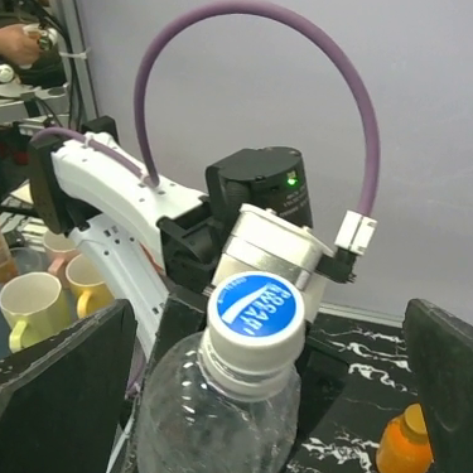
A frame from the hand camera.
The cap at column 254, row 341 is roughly 2.9 centimeters across.
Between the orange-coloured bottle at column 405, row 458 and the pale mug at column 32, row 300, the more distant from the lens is the pale mug.
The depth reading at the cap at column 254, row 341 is 14.1 centimeters.
